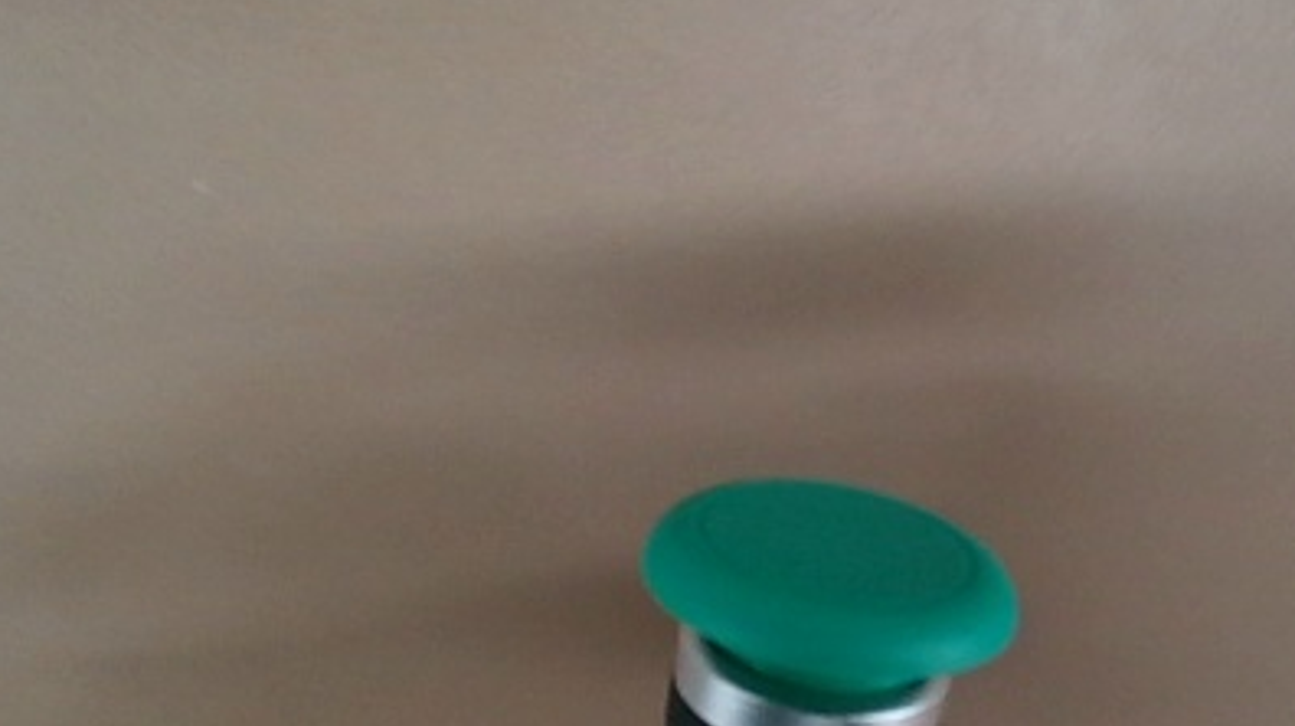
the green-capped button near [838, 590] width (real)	3.7 centimetres
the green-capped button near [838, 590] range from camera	12.6 centimetres
